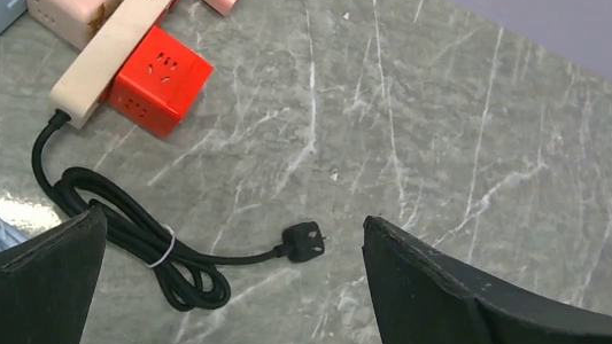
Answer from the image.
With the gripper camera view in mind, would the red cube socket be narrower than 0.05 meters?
No

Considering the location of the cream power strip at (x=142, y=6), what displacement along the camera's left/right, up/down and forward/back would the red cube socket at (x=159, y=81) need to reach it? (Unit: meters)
Left by 0.016 meters, up by 0.065 meters, forward by 0.015 meters

